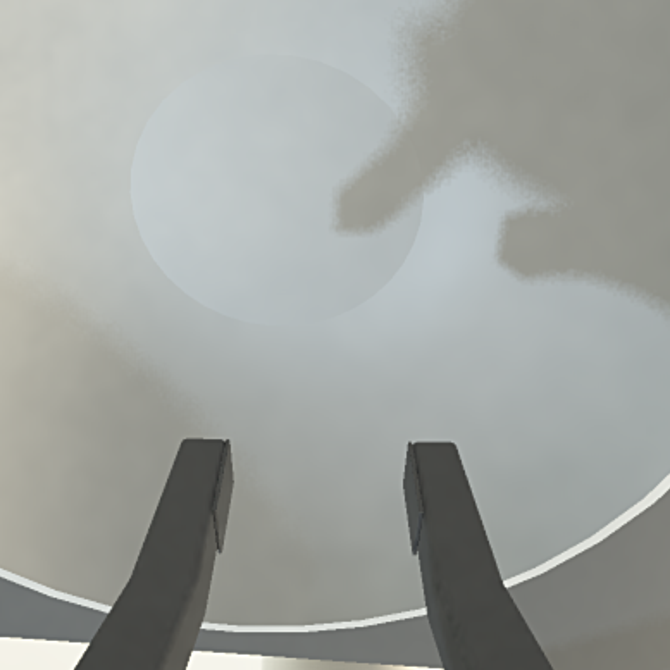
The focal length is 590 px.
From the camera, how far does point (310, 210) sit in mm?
152

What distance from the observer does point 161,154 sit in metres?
0.142

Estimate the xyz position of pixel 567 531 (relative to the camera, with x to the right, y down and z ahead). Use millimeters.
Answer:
(53, 45, 141)

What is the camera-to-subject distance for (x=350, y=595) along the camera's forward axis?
159mm

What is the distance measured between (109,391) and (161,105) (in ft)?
0.254

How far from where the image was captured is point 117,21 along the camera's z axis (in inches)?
4.65

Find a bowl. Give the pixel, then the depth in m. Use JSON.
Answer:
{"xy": [309, 183], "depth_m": 0.148}

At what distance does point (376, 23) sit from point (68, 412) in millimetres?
122

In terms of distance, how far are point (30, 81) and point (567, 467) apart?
0.485 feet

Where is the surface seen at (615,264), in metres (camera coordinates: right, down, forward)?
(0.061, -0.016, 0.130)

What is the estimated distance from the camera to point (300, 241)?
158 millimetres

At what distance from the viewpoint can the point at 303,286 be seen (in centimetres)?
16.6

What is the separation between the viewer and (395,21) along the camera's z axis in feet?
0.398

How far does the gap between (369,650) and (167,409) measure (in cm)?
19.0

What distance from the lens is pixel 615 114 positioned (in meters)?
0.112
